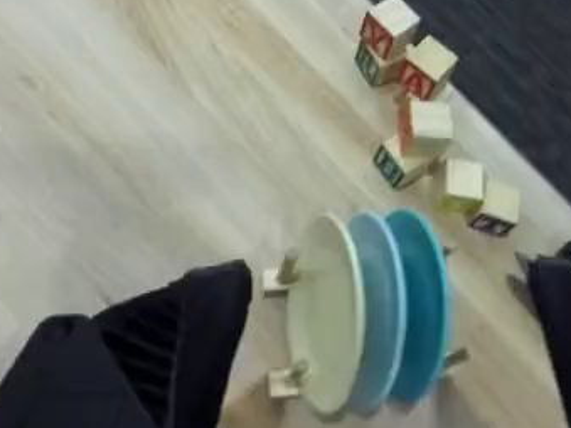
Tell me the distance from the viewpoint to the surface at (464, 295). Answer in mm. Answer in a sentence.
Along the camera's viewing axis, the surface at (464, 295) is 439 millimeters out.

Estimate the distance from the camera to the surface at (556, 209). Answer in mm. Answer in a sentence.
Looking through the camera, the surface at (556, 209) is about 477 millimeters away.

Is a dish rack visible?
Yes.

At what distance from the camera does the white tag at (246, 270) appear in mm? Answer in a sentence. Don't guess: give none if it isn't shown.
none

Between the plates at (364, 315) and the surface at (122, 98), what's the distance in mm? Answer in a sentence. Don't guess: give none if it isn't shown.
A string stretched from the plates at (364, 315) to the surface at (122, 98) would measure 260 millimeters.

